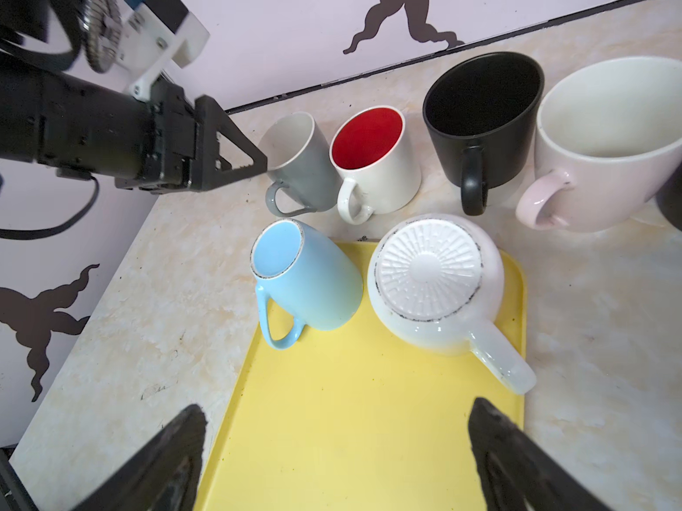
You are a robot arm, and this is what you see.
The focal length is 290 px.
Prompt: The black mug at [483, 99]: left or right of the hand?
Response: right

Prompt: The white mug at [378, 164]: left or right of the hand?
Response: right

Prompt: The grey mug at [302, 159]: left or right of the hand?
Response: left

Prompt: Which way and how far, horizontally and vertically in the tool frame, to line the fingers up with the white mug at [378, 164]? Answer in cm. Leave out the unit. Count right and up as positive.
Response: 4.5, 2.7

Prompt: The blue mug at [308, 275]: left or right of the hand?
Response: left

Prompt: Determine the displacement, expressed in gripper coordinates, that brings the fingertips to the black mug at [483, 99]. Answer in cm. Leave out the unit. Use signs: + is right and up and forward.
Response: 14.1, 8.1, 23.9

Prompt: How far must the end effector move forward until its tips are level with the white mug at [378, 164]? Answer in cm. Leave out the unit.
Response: 22.7

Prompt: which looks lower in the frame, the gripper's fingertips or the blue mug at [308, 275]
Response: the gripper's fingertips

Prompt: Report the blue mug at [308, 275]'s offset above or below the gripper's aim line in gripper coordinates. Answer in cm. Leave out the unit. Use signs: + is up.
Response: -4.4

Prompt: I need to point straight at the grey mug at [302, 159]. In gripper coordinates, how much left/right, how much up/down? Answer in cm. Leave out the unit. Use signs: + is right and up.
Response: -3.2, 2.6

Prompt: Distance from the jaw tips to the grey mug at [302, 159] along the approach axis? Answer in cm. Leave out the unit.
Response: 26.3

